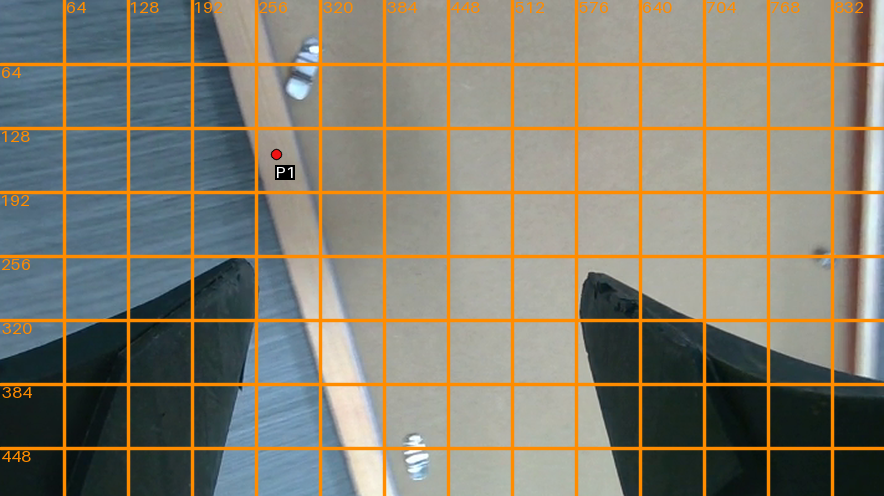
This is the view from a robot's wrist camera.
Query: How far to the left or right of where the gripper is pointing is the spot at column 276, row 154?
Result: Left: 5.5 cm.
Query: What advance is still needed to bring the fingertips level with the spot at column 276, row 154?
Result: 6.6 cm.
